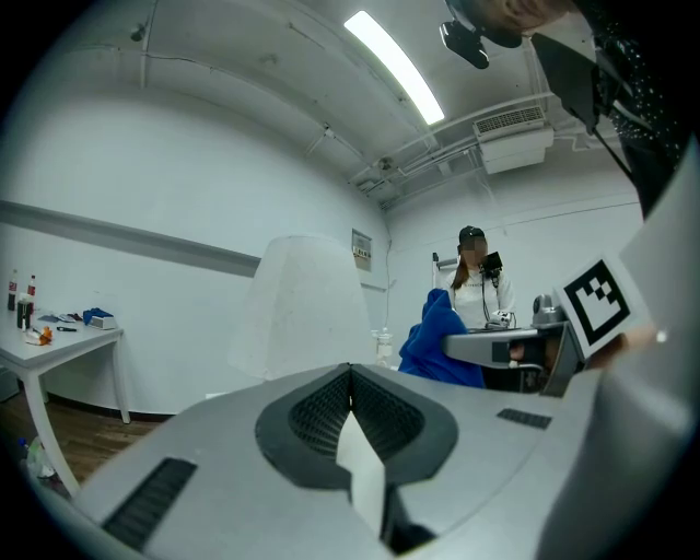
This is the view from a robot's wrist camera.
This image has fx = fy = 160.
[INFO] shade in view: yes
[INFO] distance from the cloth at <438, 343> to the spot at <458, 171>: 307.4 cm
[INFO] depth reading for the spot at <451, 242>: 209.4 cm
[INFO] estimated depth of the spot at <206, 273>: 111.8 cm
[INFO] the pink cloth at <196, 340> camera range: pink cloth not visible
